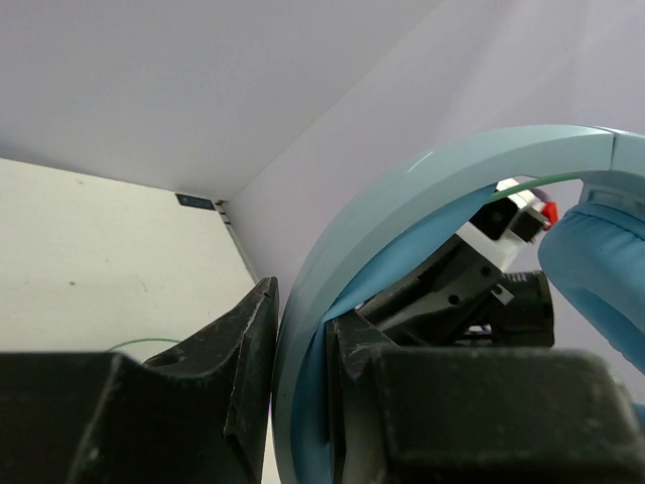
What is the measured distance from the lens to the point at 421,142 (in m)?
0.780

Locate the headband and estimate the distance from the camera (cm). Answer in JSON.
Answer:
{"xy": [454, 161], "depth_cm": 10.3}

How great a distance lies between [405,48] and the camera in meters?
0.797

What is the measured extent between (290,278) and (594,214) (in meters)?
0.798

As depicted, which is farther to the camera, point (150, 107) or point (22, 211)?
point (150, 107)

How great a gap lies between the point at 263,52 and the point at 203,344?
0.676m

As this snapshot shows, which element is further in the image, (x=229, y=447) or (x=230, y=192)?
(x=230, y=192)

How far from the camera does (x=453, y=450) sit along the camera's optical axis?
0.033 m

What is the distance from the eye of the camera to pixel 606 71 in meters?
0.630

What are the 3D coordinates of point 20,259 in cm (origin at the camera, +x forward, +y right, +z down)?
(50.7, -38.2, 1.8)

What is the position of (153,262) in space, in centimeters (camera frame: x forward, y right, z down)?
(68.2, -27.9, 2.9)

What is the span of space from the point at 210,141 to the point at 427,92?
440 mm

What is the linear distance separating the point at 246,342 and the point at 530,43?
2.653 feet

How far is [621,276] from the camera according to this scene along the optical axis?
0.407 feet

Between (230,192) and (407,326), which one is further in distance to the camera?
(230,192)

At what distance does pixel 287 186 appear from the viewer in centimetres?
92.1

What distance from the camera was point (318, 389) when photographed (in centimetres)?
11.7

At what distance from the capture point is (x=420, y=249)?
0.368 ft
